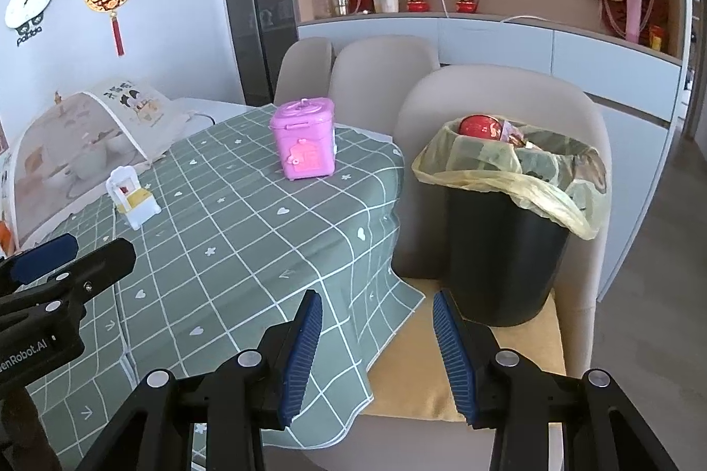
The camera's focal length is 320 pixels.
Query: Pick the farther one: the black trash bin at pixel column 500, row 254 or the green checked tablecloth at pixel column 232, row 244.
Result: The black trash bin.
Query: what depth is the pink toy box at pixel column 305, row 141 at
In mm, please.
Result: About 385 millimetres.
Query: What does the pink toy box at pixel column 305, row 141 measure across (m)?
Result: About 0.076 metres.
